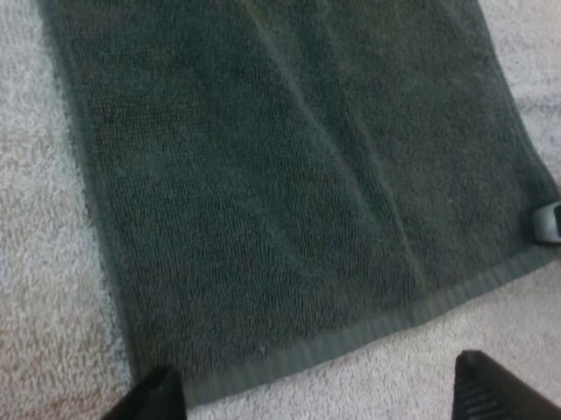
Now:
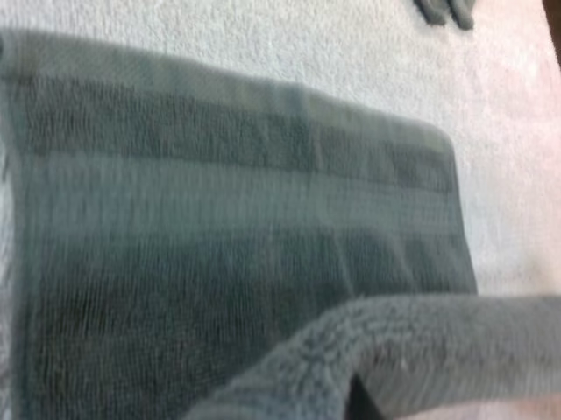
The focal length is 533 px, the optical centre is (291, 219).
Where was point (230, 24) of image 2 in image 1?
out of view
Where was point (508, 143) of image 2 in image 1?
out of view
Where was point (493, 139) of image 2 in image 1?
out of view
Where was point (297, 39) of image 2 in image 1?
out of view
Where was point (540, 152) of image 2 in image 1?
out of view
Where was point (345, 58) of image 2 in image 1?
out of view
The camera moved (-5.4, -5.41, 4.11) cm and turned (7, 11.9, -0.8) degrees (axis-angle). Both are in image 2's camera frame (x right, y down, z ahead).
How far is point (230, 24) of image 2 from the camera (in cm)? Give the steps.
Match in image 1: out of view, so can't triangulate
Estimated depth ≈ 23.7 cm
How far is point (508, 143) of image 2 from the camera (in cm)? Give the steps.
Match in image 1: out of view, so can't triangulate
Estimated depth ≈ 40.9 cm
